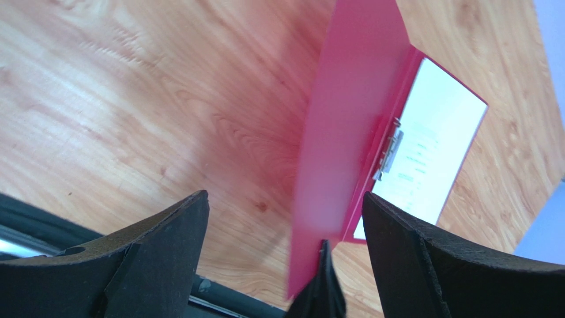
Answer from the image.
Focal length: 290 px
[request] Which way is the folder near column 395, row 116 from the fingertips, left or right, and how far in cm?
[reply] 16.4 cm to the right.
[request] In the approach direction, what's the distance between the fingertips and the folder near column 395, row 116 in cm?
[reply] 25.3 cm.
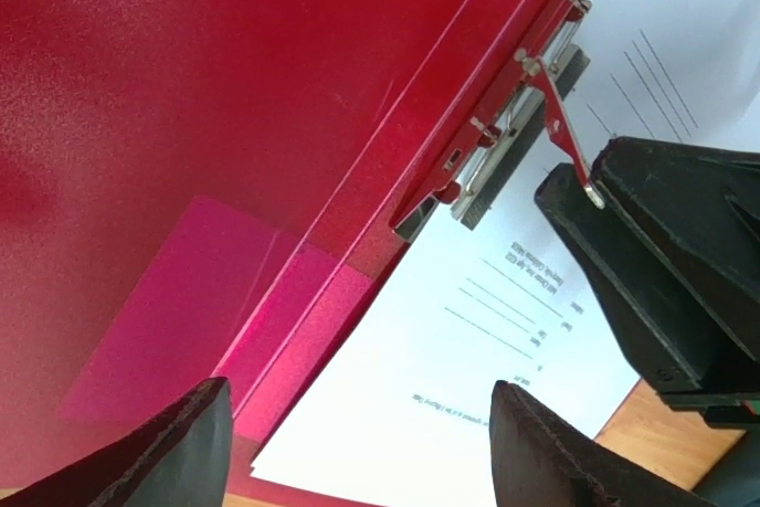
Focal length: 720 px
[request] Which way is the folder near column 56, row 139 from the fingertips, left or right, and how far in cm?
[reply] 7.2 cm to the left.
[request] In the approach direction, what's the distance between the fingertips and the folder near column 56, row 139 in cm?
[reply] 5.6 cm.
